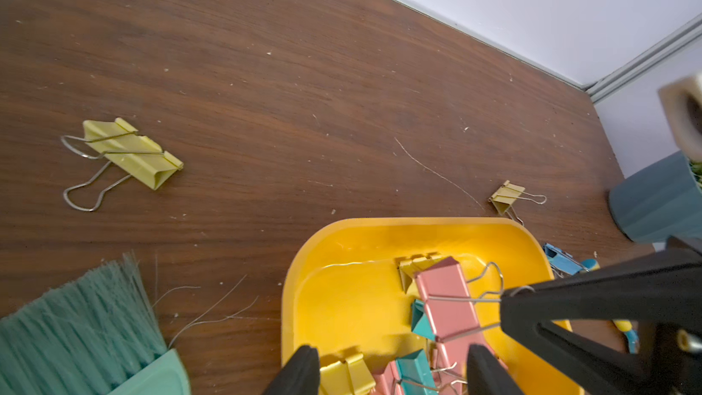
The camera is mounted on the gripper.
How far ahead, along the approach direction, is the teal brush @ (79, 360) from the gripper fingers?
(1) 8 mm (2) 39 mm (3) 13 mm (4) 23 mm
2
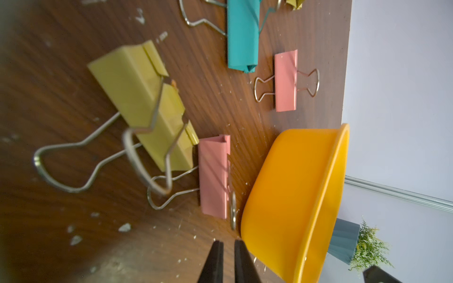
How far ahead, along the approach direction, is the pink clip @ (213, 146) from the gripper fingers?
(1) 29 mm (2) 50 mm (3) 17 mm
1
